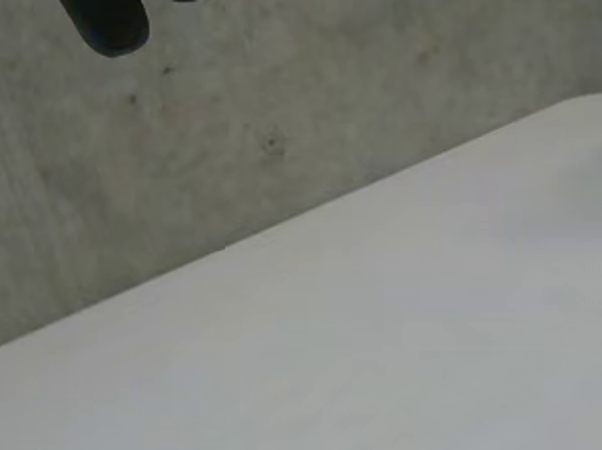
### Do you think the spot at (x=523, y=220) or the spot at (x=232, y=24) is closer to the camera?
spot at (x=523, y=220)

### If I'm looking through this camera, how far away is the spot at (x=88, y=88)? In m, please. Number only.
0.663

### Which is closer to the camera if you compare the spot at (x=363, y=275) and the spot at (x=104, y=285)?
spot at (x=363, y=275)

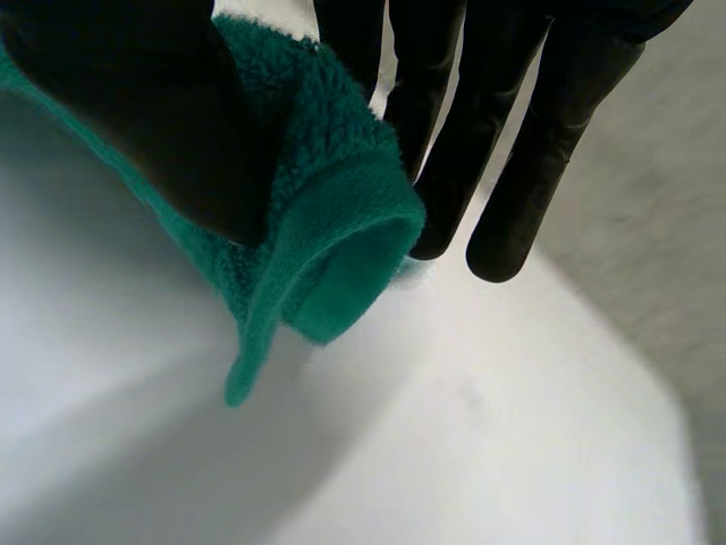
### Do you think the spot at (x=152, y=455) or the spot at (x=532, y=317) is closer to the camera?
spot at (x=152, y=455)

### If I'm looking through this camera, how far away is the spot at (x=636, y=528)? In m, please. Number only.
0.338

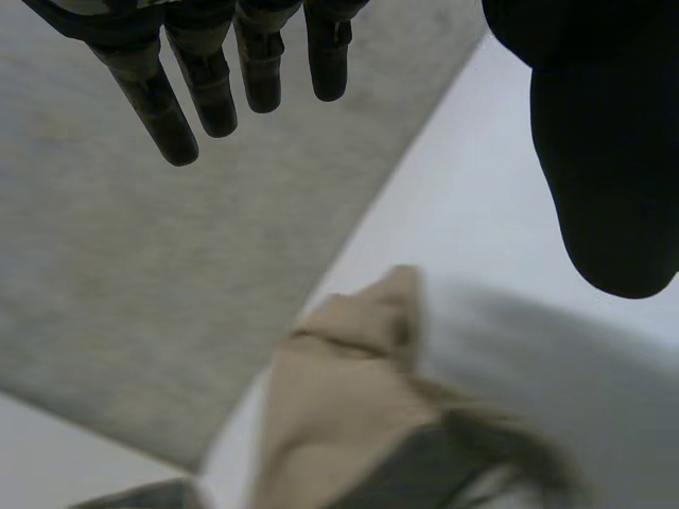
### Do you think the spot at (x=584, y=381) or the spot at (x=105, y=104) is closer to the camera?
spot at (x=584, y=381)

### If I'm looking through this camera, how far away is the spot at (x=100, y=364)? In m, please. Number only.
0.564

